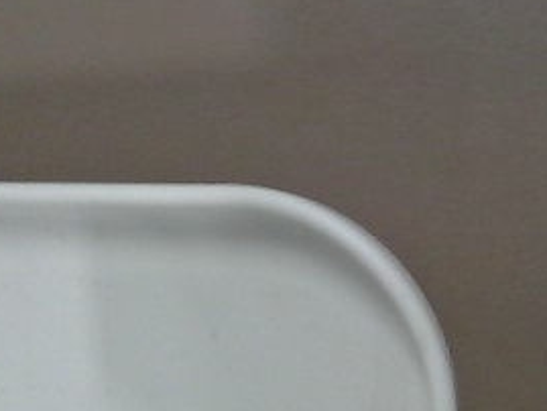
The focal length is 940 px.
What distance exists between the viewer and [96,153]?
19.8 cm

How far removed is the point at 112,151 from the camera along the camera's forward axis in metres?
0.20

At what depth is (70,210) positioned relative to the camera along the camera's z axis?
17.8 centimetres

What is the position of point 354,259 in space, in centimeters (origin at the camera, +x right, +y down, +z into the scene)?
(1.4, 1.0, 16.6)

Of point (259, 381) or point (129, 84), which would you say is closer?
point (259, 381)

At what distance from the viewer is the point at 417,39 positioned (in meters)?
0.17

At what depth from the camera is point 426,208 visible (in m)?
0.18

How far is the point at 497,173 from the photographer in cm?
17.2

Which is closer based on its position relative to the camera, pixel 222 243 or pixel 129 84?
pixel 222 243

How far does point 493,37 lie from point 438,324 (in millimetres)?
55

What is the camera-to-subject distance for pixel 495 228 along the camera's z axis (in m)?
0.17

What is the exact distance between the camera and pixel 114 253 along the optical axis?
0.574 ft

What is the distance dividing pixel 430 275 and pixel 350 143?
30mm

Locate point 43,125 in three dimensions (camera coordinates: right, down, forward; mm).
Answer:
(-47, -17, 201)

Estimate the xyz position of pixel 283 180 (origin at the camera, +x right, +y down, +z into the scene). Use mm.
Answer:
(2, -5, 184)

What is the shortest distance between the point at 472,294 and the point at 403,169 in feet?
0.09

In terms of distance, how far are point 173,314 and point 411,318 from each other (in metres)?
0.04

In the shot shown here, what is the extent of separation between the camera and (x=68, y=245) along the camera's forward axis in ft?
0.58

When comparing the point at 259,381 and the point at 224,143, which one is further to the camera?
the point at 224,143

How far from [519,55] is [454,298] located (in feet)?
0.15
